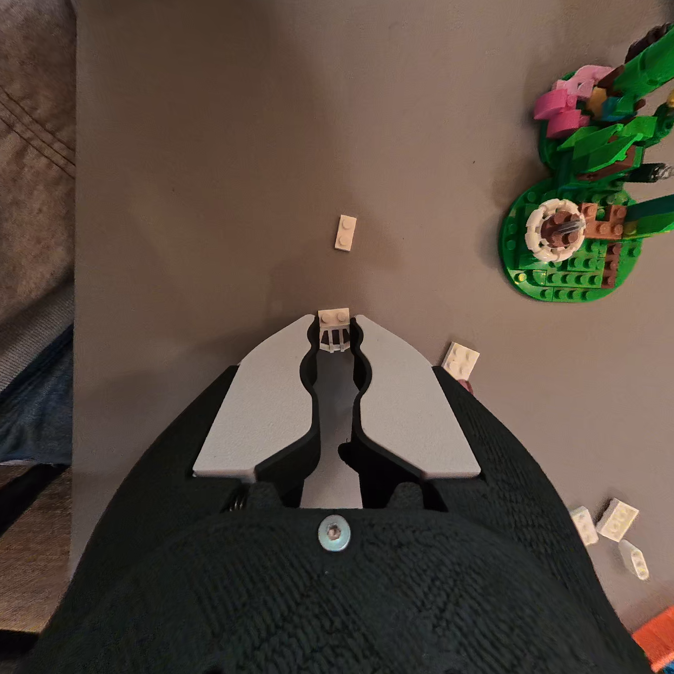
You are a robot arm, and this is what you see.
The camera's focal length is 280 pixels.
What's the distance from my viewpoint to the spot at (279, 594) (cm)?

4.3

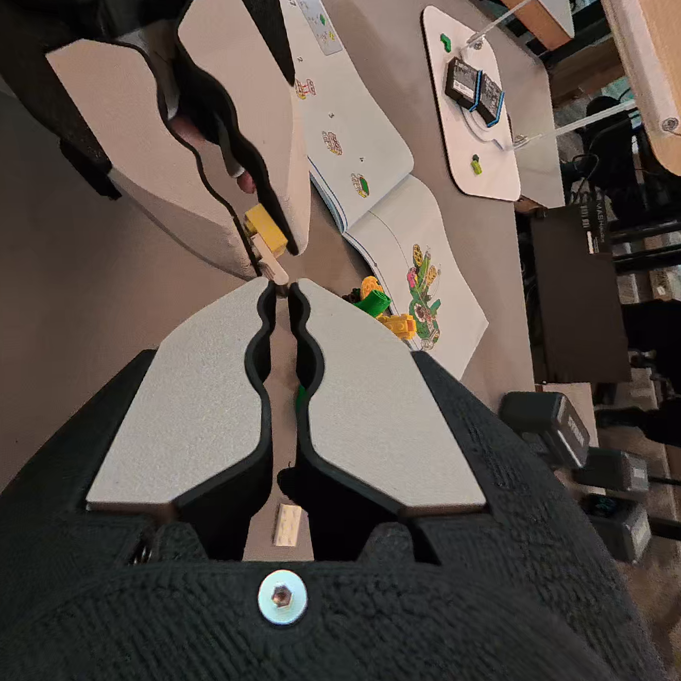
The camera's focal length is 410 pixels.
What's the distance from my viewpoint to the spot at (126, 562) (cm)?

5.6

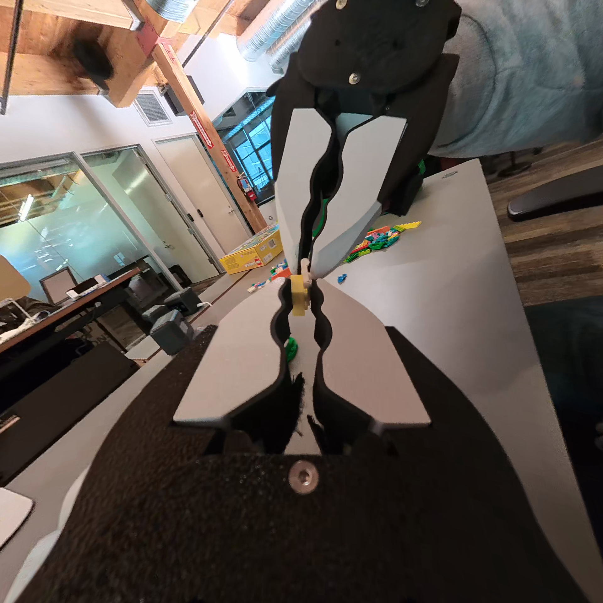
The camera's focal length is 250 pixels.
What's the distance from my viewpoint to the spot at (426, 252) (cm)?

35.4

